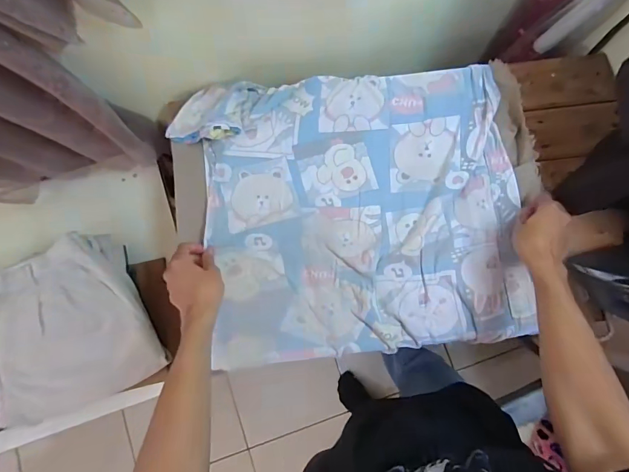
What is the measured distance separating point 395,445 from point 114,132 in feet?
2.132

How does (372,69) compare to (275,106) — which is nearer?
(275,106)

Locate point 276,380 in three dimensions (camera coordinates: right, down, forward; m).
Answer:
(-0.138, 0.550, 1.484)

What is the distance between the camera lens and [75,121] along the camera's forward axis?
631 mm

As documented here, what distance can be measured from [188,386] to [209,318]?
9.5cm

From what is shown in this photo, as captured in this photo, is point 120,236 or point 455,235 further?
point 120,236

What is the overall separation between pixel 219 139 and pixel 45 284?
1.298 feet

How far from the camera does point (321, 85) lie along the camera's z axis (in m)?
0.689

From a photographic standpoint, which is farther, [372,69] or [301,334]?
[372,69]

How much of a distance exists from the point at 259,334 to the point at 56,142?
45.7cm

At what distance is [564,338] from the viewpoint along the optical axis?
41.1 cm

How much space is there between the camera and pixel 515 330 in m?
0.586

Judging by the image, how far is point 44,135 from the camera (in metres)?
0.648

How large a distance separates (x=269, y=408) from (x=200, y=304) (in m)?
1.077

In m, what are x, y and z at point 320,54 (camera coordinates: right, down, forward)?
(0.020, -0.469, 0.996)

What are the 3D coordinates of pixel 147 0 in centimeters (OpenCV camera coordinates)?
(-27.0, -38.7, 66.2)

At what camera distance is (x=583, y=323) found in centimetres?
41.1

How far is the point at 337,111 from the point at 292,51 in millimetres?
392

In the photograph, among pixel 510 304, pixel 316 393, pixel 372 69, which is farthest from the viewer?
pixel 316 393

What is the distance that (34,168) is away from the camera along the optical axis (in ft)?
2.389

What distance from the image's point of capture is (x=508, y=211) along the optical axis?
0.611m

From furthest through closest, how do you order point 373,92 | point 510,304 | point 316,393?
point 316,393, point 373,92, point 510,304

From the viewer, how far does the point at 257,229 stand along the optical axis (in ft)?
2.188
